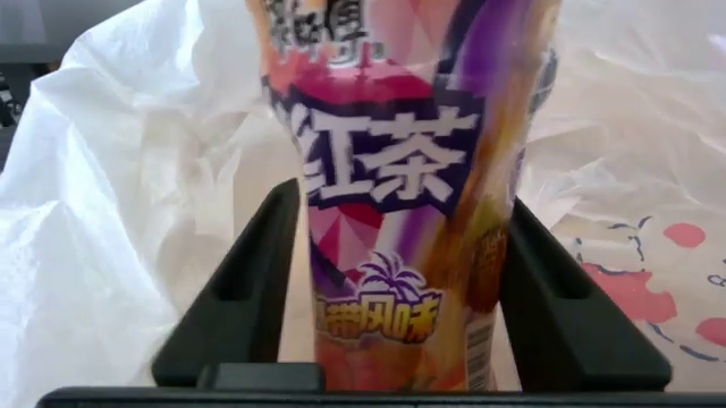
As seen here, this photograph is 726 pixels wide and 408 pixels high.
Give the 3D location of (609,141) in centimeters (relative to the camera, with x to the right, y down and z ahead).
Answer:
(13.5, -3.4, 20.0)

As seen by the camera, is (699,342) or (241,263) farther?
(699,342)

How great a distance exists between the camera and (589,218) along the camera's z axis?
22.5 cm

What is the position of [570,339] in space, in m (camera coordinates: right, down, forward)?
(0.039, 0.025, 0.069)

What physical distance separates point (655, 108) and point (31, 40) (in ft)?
1.532

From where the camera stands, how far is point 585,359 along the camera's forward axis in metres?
0.066

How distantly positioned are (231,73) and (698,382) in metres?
0.216

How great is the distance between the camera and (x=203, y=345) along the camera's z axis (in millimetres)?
69

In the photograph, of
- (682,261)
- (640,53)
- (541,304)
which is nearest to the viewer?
(541,304)

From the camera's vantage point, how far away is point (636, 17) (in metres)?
0.148

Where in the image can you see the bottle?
(414, 193)

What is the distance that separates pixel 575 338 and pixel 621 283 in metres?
0.158

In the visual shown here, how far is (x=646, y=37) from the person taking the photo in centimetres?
15.1

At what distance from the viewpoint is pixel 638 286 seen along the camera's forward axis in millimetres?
191

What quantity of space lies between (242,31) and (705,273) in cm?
24.5

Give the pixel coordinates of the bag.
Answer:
(125, 204)

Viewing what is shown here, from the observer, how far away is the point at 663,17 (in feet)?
0.473

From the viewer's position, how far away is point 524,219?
0.330 ft

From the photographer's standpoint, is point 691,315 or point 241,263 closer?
point 241,263
